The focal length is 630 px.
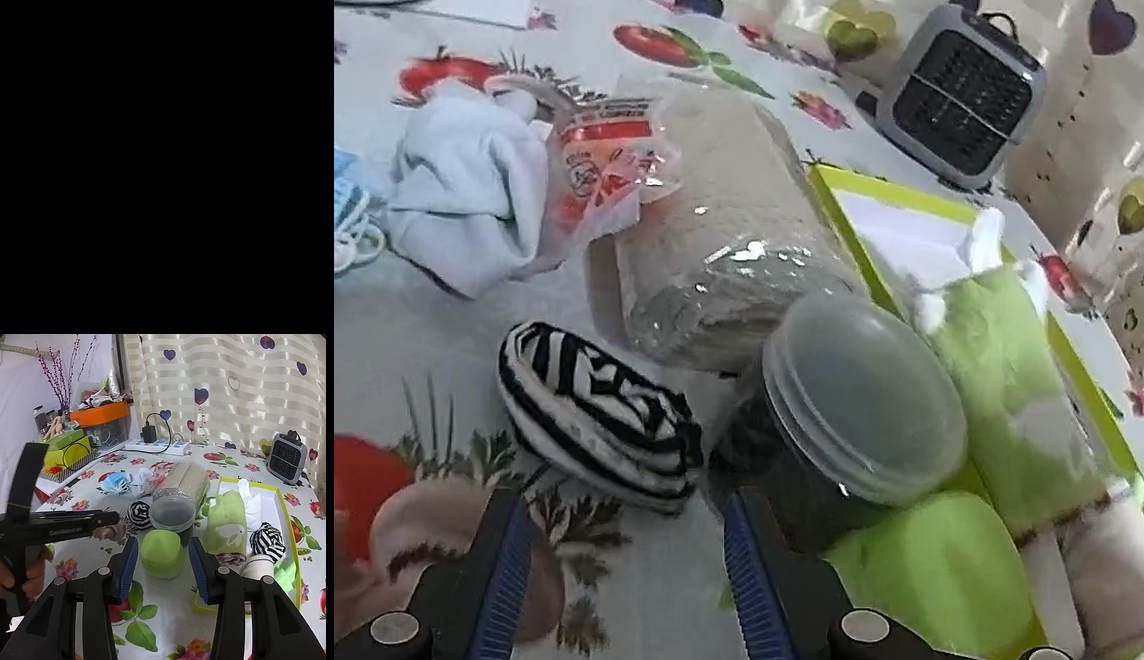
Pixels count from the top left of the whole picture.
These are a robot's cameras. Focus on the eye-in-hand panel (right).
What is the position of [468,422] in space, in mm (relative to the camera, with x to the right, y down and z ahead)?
(-82, 28, 181)

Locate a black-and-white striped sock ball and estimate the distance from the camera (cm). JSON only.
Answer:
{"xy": [599, 430], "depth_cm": 16.7}

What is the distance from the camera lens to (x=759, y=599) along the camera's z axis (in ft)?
0.309

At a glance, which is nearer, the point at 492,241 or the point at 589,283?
the point at 492,241

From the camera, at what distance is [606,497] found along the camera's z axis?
187 mm

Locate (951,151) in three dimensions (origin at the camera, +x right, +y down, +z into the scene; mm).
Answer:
(184, -148, 502)

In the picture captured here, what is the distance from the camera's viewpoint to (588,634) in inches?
6.16

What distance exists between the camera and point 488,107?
0.687 ft

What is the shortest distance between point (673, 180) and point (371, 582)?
0.154 m

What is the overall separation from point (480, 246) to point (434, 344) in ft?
0.119

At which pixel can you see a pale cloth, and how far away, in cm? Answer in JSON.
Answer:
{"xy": [477, 191], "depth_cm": 19.6}

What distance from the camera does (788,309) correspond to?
0.189m

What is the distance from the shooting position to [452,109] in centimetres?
20.3

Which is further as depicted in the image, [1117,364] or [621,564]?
[1117,364]

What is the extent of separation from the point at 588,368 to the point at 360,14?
311 mm

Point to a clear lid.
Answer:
[850,410]

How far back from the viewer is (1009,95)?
46.0 cm

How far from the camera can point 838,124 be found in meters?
0.495

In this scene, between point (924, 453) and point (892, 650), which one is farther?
point (924, 453)

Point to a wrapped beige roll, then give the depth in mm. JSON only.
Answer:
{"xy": [721, 228], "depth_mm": 203}
